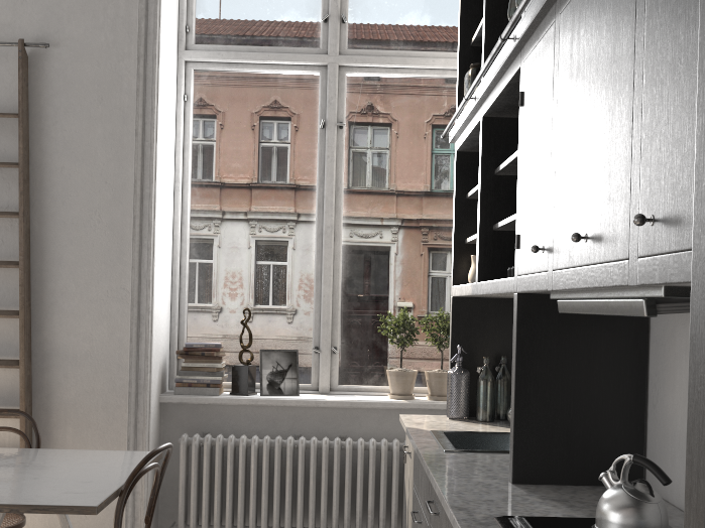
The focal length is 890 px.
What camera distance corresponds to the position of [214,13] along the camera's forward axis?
525 centimetres

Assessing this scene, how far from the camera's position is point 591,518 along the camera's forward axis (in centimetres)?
223

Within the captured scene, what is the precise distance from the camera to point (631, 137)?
5.49 ft

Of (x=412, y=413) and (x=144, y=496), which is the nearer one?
(x=144, y=496)

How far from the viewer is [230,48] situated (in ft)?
17.1

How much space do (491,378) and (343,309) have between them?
1.31 m

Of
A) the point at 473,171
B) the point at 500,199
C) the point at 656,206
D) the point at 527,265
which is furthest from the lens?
the point at 473,171

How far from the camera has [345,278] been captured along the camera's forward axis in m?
5.19

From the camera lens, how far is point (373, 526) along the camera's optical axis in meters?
4.73

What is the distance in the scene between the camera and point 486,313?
430cm

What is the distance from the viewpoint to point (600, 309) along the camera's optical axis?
192 cm

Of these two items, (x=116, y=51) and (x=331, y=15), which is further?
(x=331, y=15)

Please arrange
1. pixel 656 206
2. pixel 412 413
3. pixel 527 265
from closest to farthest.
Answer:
pixel 656 206 < pixel 527 265 < pixel 412 413

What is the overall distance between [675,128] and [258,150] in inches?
155

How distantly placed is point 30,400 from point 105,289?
690mm

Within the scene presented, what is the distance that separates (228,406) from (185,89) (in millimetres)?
1841

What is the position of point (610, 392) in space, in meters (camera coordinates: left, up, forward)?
(-0.78, -0.39, 2.69)

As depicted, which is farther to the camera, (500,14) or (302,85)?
(302,85)

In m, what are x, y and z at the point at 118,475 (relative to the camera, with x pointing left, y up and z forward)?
(0.92, -0.83, 3.49)

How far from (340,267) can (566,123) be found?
309 centimetres

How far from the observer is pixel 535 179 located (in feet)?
8.23

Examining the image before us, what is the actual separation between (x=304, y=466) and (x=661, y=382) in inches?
100

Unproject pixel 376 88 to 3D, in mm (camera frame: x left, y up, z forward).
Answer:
(-140, 1018, 5244)
